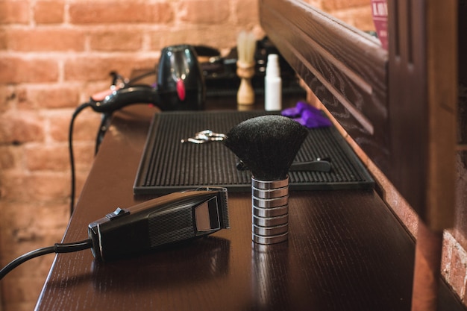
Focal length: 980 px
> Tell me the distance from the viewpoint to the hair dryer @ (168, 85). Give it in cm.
That's 175.1 cm.
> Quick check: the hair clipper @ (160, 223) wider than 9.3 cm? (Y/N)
N
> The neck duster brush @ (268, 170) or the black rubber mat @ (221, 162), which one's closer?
The neck duster brush, it seems.
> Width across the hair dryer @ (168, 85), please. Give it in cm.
Best guess: 10.6 cm.
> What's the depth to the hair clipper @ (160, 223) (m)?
I'd estimate 1.157 m.
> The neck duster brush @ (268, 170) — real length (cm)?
It's about 14.4 cm long.
